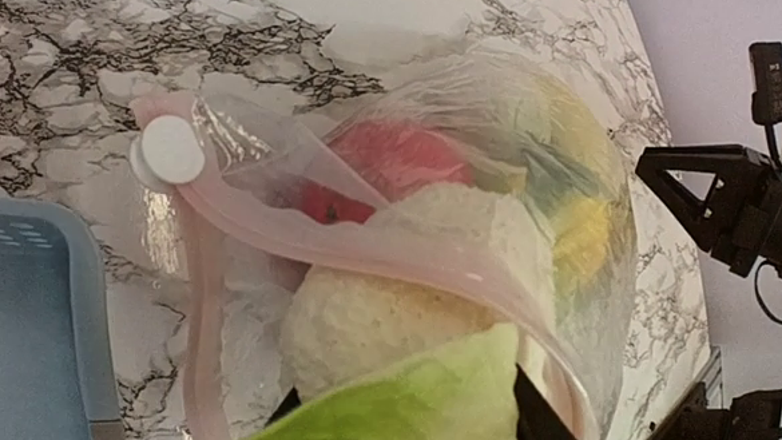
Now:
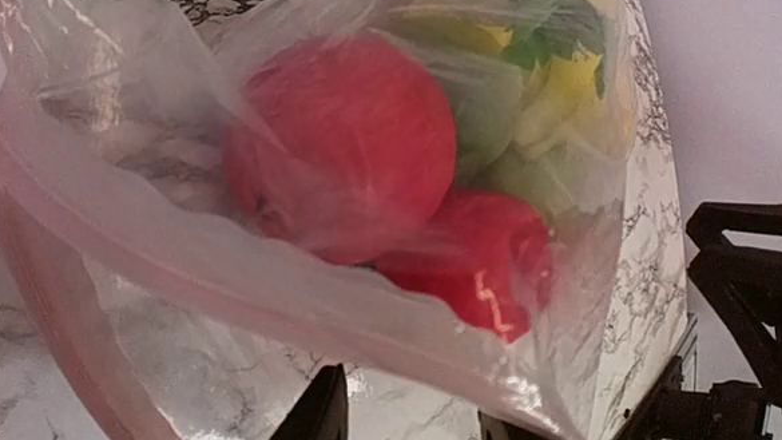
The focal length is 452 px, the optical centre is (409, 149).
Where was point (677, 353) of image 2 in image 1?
[700, 380]
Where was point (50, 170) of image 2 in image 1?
[237, 192]
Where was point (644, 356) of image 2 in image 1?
[667, 376]
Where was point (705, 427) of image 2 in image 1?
[726, 435]
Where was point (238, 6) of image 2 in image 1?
[351, 91]
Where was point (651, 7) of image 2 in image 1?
[663, 73]
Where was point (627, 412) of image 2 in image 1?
[653, 425]
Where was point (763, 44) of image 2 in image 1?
hidden
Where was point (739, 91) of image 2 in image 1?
[743, 140]
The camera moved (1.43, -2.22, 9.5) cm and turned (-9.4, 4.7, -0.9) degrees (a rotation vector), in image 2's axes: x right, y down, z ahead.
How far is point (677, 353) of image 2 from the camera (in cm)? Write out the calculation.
Match in image 1: (700, 380)
Lens distortion: too large to triangulate
Depth ≈ 50.6 cm
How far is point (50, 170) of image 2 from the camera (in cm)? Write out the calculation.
Match in image 1: (237, 192)
Lens distortion: too large to triangulate
Depth ≈ 12.0 cm
